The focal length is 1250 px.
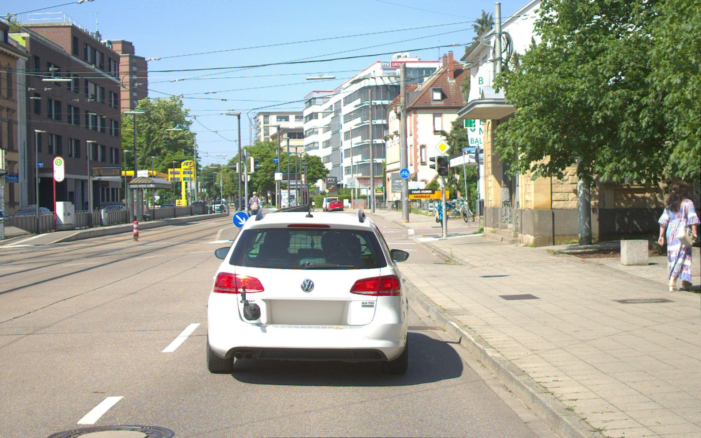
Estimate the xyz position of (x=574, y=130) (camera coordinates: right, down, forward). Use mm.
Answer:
(5589, -2052, 30868)

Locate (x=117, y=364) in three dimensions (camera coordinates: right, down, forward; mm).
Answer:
(-2206, 1422, 11939)

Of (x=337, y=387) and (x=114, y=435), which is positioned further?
(x=337, y=387)

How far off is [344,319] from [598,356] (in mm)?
2812

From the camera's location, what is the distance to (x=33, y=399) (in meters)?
9.87

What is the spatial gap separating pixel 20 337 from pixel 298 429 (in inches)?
284

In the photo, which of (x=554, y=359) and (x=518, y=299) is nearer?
(x=554, y=359)

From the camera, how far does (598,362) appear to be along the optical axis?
1103cm

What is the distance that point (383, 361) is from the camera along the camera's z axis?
9.82 meters

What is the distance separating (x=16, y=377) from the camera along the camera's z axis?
11.3m

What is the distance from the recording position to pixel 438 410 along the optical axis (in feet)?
30.4

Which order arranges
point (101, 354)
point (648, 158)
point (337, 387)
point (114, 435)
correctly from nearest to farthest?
point (114, 435)
point (337, 387)
point (101, 354)
point (648, 158)

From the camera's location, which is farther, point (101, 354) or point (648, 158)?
point (648, 158)

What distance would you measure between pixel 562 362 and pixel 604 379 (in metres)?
1.07

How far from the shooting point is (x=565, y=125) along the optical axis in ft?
94.6

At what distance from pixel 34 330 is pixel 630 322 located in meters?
7.24

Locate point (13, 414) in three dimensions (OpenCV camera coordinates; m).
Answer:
(-2.44, 1.45, 9.12)

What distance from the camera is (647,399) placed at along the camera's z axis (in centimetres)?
890

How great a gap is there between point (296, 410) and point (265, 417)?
33cm

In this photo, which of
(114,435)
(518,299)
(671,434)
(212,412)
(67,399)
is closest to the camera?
(671,434)

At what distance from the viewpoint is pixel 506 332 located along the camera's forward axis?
1399 centimetres

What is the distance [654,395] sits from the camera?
30.0 ft

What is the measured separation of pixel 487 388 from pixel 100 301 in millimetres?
10404
